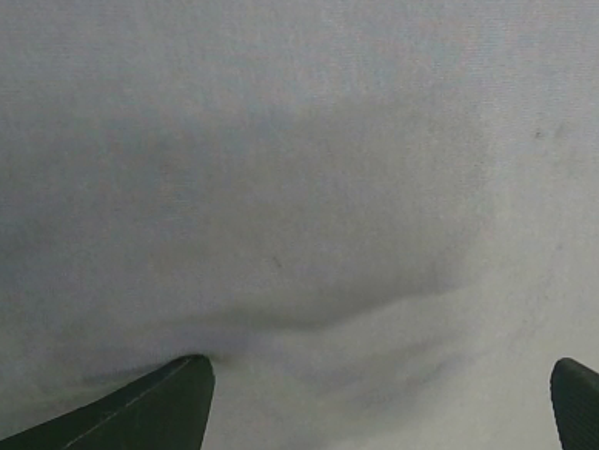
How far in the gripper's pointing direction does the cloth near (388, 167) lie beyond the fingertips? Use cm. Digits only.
3.0
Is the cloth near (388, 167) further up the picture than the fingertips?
yes
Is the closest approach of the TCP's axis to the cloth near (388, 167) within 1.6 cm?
no
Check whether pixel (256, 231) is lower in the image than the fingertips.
no
